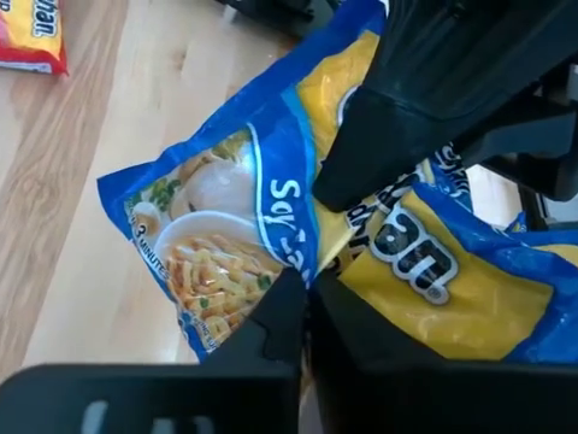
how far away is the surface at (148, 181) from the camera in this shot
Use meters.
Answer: 0.140 meters.
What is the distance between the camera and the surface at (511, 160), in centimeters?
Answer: 19.5 centimeters.
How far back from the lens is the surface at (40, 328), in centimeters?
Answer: 22.2 centimeters.
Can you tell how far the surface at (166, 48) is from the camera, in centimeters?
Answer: 34.1 centimeters.
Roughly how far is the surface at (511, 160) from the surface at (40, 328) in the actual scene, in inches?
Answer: 10.8 inches.
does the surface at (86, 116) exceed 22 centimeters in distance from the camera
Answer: Yes.
